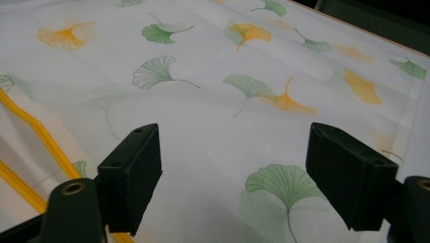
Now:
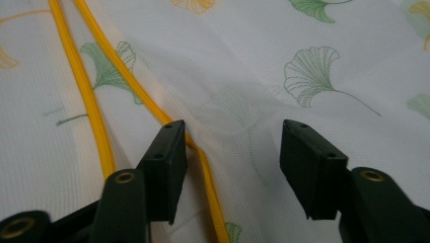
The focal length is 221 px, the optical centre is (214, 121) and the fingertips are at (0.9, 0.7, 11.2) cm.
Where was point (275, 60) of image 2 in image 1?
[127, 68]
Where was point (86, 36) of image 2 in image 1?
out of view
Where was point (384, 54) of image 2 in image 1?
[210, 55]
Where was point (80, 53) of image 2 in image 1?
out of view
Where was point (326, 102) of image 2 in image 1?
[164, 86]
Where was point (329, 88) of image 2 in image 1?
[168, 79]
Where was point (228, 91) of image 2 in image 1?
[91, 92]
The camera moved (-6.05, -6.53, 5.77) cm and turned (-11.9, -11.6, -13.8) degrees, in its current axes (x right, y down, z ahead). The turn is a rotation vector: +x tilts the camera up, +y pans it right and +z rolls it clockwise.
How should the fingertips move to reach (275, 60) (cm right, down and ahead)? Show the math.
Same point in image 1: (127, 68)
Lens distortion: small
Without the rotation = (127, 68) rotated by (11.9, 11.6, 13.8) degrees = (191, 6)
Parallax in x = 191 - 275 = -84 px
Pixels from centre = 191 - 214 = -23 px
Depth = (focal length * move right - pixels from centre * move ahead) / parallax = (221 * (-6.05) - (-23) * 5.77) / (-84) = (-1337.05 - (-132.71)) / (-84) = -1204.34 / (-84) = 14.3 cm
Right of the camera = (x - centre x) * depth / focal length = (275 - 214) * 14.3 / 221 = 3.9 cm
Down from the camera = (y - centre y) * depth / focal length = (60 - 121) * 14.3 / 221 = -3.9 cm
From the fingertips = (right, down, depth) - fingertips = (3.9, -3.9, 14.3) - (0.9, 0.7, 11.2) = (3.0, -4.6, 3.1) cm
Between the fingers? no
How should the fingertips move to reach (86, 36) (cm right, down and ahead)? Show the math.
Same point in image 1: out of view, so can't triangulate
Estimated depth: about 13.8 cm
Right of the camera = (x - centre x) * depth / focal length = (86 - 214) * 13.8 / 221 = -8.0 cm
Down from the camera = (y - centre y) * depth / focal length = (36 - 121) * 13.8 / 221 = -5.3 cm
From the fingertips = (right, down, depth) - fingertips = (-8.0, -5.3, 13.8) - (0.9, 0.7, 11.2) = (-8.9, -6.0, 2.6) cm
Between the fingers? no
